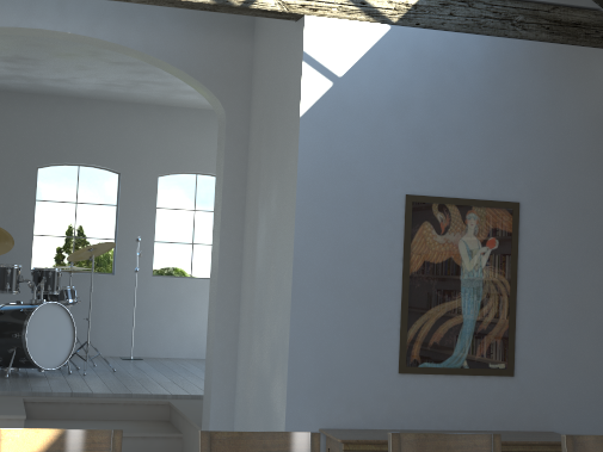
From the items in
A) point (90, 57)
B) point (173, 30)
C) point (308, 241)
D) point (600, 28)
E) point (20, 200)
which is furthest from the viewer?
point (20, 200)

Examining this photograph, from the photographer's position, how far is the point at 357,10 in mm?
6225

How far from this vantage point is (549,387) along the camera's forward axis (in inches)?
256

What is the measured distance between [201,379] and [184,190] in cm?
305

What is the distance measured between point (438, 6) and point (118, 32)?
85.8 inches

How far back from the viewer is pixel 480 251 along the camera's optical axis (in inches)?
251

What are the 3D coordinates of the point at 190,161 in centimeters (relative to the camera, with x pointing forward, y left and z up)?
(1242, 131, 76)

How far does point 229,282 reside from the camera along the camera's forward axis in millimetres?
7250

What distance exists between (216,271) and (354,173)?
154 centimetres

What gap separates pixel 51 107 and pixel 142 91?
1292 mm

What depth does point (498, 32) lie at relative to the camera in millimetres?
6474

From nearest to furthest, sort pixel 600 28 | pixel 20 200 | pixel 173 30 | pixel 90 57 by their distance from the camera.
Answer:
pixel 600 28
pixel 173 30
pixel 90 57
pixel 20 200

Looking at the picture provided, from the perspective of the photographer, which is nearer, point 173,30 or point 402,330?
point 402,330

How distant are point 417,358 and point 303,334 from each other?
2.32 feet

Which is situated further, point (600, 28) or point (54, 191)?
point (54, 191)

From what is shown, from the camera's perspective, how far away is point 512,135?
6.47 metres

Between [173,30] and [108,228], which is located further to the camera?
[108,228]

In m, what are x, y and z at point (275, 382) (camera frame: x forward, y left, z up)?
(6.28, 0.16, -0.92)

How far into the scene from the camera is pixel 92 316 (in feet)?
39.6

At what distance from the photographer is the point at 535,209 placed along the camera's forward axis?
21.3 ft

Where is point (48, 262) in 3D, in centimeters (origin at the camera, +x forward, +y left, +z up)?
(1203, 289, -42)

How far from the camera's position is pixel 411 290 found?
6.25m

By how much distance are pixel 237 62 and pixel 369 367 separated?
2.41 m
